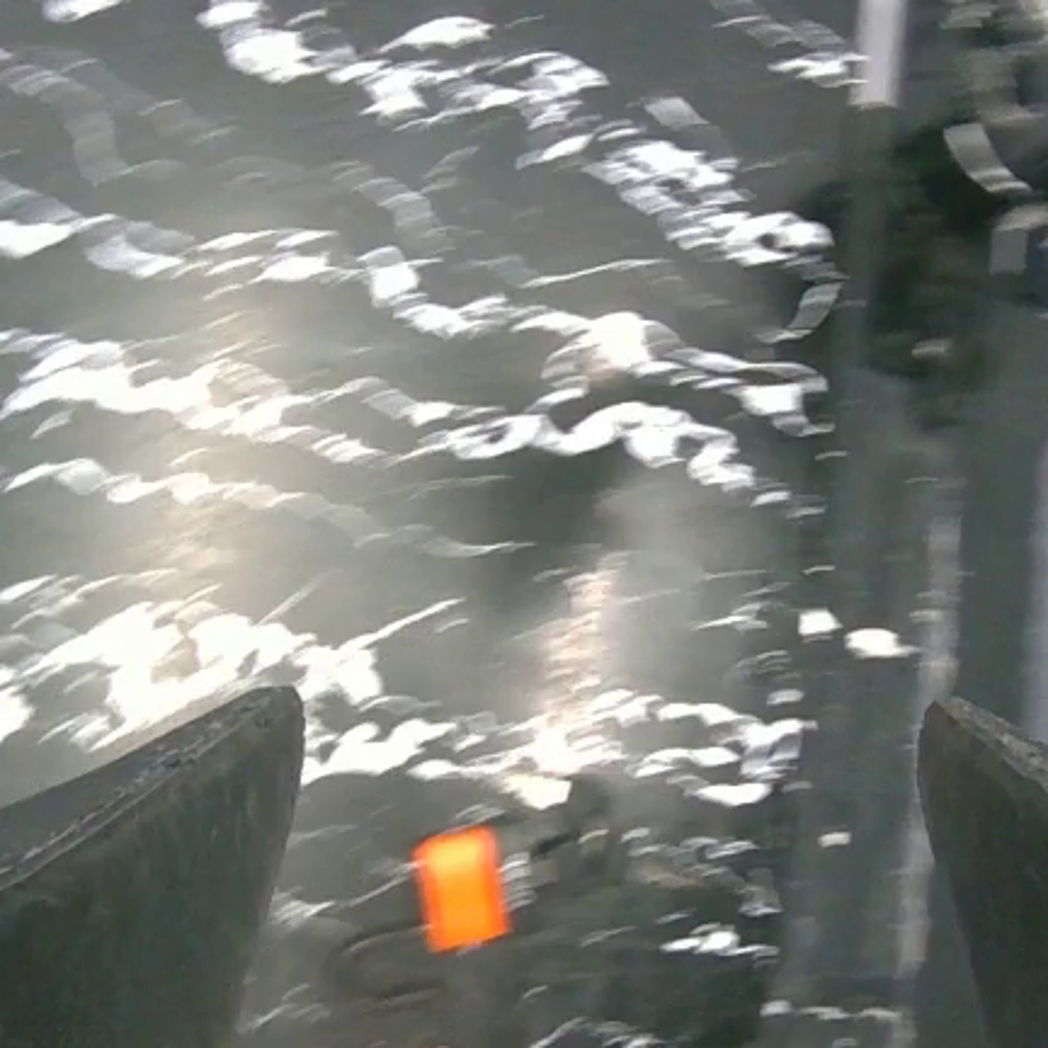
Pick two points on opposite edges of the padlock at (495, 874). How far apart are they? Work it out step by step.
Real span ≈ 8.2 cm
Edges: (423, 906), (608, 826)
Apparent span = √((608 − 423)² + (906 − 826)²) = 202 px
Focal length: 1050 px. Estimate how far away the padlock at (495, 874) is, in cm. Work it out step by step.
Depth = focal length × real span / apparent span = 1050 × 8.2 / 202 = 42.6 cm
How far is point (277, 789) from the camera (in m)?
0.143
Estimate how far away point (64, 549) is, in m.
0.394
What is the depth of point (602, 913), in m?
0.438
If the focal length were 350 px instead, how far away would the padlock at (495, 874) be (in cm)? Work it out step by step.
Depth = focal length × real span / apparent span = 350 × 8.2 / 202 = 14.2 cm
